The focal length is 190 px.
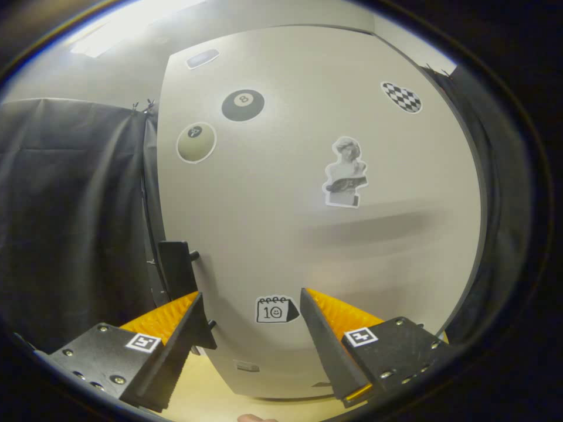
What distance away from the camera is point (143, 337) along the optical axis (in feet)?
0.17

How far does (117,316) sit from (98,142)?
0.88m

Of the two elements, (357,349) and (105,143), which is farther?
(105,143)

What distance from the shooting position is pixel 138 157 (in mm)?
693

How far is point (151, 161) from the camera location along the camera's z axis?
27.26 inches

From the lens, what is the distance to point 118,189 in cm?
59.5

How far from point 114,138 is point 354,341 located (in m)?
1.05

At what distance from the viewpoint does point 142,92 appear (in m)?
0.68

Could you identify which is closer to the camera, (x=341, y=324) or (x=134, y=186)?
(x=341, y=324)

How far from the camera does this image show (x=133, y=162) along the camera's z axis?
669mm

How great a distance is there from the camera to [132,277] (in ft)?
1.89

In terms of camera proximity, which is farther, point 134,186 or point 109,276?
point 134,186

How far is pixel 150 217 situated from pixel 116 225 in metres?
0.16

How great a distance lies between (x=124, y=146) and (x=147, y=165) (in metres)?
0.18

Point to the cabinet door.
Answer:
[317,234]

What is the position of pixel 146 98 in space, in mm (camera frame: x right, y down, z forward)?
(-731, -773, 709)

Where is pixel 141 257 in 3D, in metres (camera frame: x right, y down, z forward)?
(-0.593, 0.225, 0.640)

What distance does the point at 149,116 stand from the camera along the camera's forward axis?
722mm
